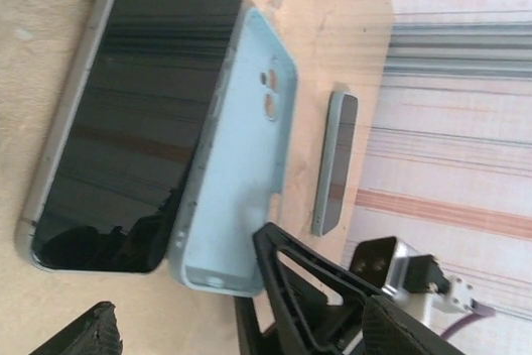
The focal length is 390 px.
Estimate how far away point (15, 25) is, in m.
0.110
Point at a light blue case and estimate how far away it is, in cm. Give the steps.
Position in the image: (239, 165)
Edges: (210, 291), (266, 21)
Size in the image = √((266 - 210)² + (291 - 21)²) = 276 px
True size ≈ 15.1 cm
Depth = focal length · true size / size in the image = 390 · 15.1 / 276 = 21.3 cm
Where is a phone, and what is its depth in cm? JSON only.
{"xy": [100, 211], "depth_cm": 14.2}
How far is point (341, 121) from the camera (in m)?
0.389
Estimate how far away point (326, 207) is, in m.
0.400
